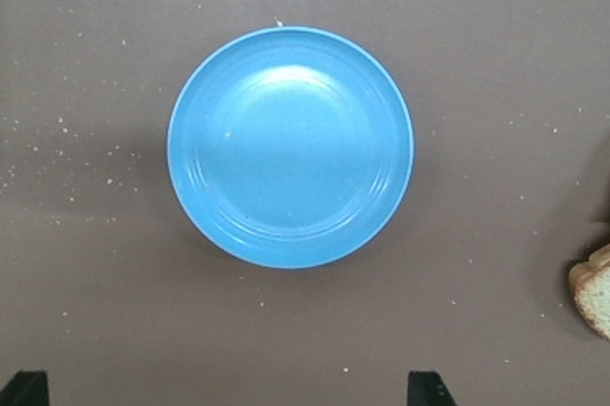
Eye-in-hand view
Looking through the camera, the blue plate at (x=289, y=151) is about 51 cm away.
The planar move that aligns the end effector with the blue plate at (x=289, y=151) is 3 cm to the right and 3 cm up.
